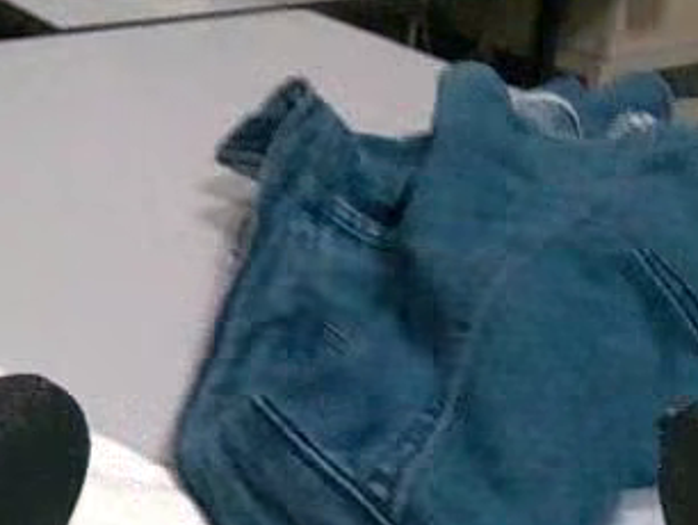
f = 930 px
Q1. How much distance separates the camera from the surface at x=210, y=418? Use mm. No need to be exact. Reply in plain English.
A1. The surface at x=210, y=418 sits 253 mm from the camera.

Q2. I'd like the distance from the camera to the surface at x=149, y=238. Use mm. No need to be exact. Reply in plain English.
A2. The photo places the surface at x=149, y=238 at a depth of 394 mm.

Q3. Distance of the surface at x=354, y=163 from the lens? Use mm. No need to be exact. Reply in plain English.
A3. The photo places the surface at x=354, y=163 at a depth of 375 mm.

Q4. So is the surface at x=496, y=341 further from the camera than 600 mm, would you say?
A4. no

